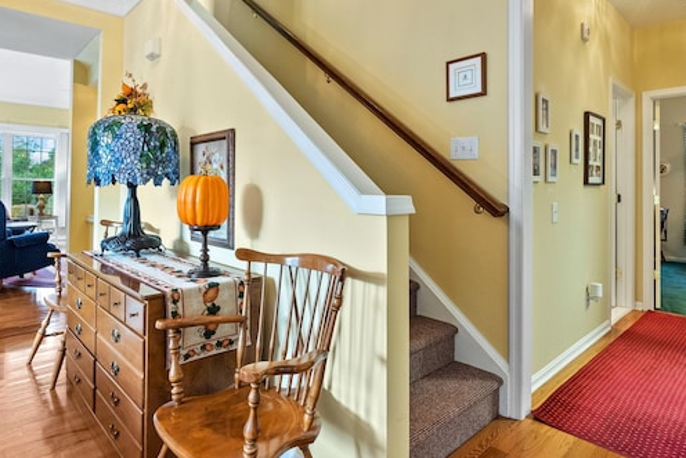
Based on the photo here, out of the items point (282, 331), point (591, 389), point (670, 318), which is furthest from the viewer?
point (670, 318)

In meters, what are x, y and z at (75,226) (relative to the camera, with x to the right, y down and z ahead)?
(-2.73, -0.03, 4.37)

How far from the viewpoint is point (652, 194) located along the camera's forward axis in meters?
4.21

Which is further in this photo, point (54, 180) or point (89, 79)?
point (54, 180)

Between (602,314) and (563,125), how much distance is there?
65.7 inches

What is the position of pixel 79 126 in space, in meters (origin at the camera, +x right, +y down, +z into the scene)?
(-2.77, -1.08, 4.46)

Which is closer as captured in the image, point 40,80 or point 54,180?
point 40,80

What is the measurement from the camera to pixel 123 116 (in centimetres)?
231

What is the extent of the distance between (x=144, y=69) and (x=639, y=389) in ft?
13.0

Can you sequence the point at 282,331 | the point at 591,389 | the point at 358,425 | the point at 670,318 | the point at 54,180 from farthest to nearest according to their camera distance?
the point at 54,180 → the point at 670,318 → the point at 591,389 → the point at 282,331 → the point at 358,425

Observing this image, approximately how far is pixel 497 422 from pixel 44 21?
4.30 metres

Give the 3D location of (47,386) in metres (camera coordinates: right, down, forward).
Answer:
(-1.74, 0.93, 2.56)

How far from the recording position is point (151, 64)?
10.3 ft

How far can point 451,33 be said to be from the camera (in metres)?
2.35

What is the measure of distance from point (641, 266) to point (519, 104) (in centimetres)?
308

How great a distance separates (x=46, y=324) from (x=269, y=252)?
1.90 meters

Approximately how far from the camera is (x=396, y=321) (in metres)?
1.46

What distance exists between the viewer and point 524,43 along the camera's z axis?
2.09 metres

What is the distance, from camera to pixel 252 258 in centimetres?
178

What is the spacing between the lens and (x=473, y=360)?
2.31m

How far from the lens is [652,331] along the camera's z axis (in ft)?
11.9

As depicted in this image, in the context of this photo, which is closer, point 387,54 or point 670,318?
point 387,54

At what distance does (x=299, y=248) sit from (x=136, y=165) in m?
1.14
